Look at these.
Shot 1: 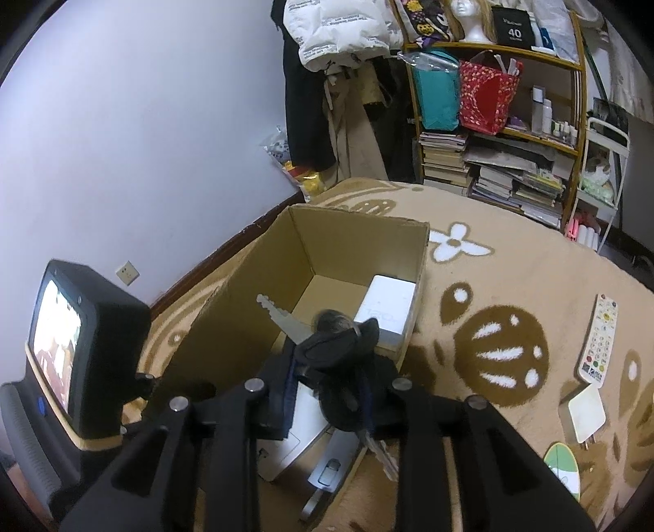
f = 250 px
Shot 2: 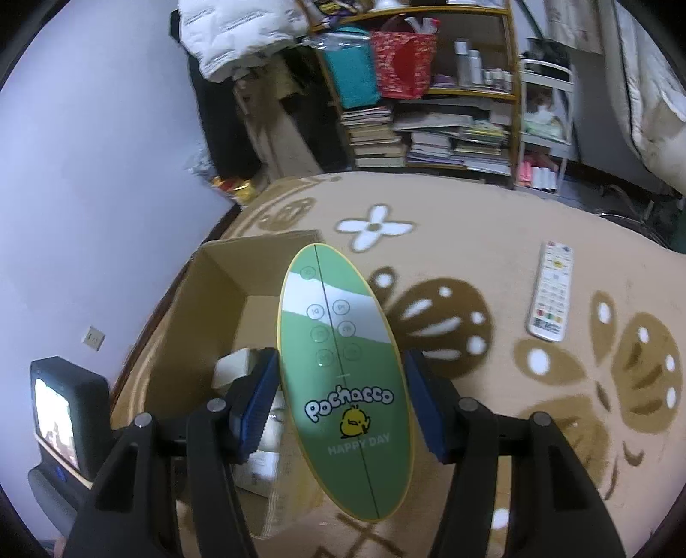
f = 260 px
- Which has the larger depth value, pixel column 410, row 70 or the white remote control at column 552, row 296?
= pixel column 410, row 70
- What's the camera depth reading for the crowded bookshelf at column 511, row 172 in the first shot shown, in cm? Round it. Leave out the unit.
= 73
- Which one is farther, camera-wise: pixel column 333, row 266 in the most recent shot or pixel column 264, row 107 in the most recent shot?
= pixel column 264, row 107 in the most recent shot
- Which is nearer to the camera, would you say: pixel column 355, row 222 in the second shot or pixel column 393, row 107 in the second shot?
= pixel column 355, row 222 in the second shot
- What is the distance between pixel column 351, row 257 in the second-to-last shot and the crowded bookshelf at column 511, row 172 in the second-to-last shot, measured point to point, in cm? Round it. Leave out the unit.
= 91
